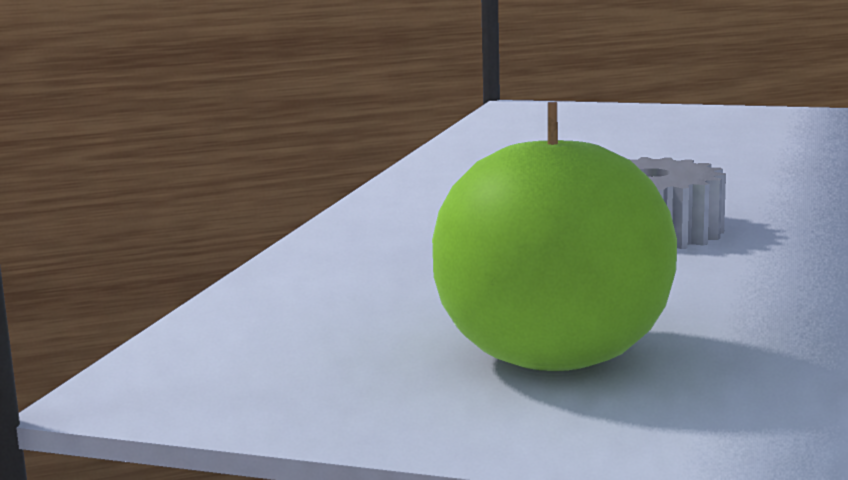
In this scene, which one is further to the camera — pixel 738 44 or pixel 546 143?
pixel 738 44

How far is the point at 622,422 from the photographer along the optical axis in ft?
0.983

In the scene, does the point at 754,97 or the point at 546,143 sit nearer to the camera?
the point at 546,143

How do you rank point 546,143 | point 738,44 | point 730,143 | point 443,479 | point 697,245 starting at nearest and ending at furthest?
point 443,479
point 546,143
point 697,245
point 730,143
point 738,44

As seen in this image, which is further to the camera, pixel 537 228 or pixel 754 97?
pixel 754 97

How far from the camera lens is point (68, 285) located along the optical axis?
85.1 centimetres

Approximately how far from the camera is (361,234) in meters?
0.459

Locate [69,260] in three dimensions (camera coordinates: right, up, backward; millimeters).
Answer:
(-227, -13, -847)

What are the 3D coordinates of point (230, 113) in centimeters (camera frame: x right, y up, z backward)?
(-12.5, 8.2, -85.5)

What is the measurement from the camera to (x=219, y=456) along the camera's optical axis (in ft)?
0.959

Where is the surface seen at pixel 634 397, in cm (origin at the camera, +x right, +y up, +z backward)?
(5.0, -3.7, -31.3)

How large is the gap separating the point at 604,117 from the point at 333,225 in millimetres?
224

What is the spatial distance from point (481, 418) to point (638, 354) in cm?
5.6

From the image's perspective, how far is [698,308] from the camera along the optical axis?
1.224 feet

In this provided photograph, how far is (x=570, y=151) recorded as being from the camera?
317 mm

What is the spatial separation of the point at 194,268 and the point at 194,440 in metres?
0.585

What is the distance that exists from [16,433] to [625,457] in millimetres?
140

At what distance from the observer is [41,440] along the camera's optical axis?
306 mm

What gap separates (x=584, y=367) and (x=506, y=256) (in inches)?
1.79

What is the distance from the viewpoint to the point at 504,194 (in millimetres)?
309

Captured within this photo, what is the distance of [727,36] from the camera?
949 mm

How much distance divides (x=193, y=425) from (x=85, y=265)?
1.871ft

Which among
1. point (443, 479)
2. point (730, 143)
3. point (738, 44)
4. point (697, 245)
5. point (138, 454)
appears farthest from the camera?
point (738, 44)
